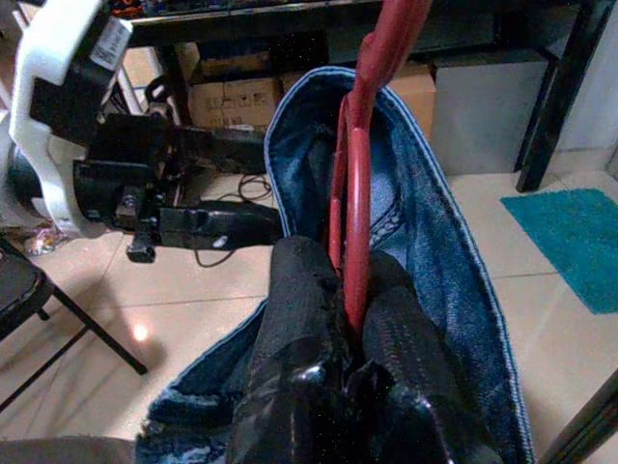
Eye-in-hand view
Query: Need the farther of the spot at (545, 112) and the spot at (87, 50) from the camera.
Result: The spot at (545, 112).
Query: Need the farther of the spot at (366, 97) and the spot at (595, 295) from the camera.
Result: The spot at (595, 295).
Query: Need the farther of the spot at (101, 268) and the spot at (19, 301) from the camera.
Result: The spot at (101, 268).
